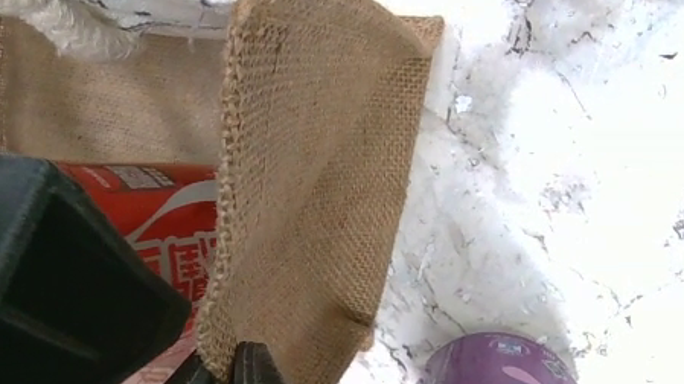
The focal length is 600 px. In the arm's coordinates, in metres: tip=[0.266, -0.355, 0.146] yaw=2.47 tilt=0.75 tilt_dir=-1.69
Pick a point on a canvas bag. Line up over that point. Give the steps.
Canvas bag: pixel (281, 80)
Going straight down, the gripper lands at: (294, 309)
Offset right in the picture ≈ 0.015 m (measured in the arm's xy plane; from this camera angle, the point appears left of the landing spot)
Offset up in the picture ≈ 0.064 m
Picture right, in the arm's axes = (cos(yaw), sin(yaw)) = (cos(2.47), sin(2.47)) = (-0.783, 0.622)
Picture up, in the arm's axes = (-sin(yaw), cos(yaw)) = (-0.622, -0.783)
Move = offset right × picture right + offset up × picture up = 0.015 × (-0.783, 0.622) + 0.064 × (-0.622, -0.783) = (-0.052, -0.041) m
New position = tip + move = (0.266, -0.355) + (-0.052, -0.041) = (0.214, -0.396) m
Length of the move = √((-0.052)² + (-0.041)²) = 0.066 m
Already lined up (within 0.02 m)? 0.066 ≥ 0.02, so no
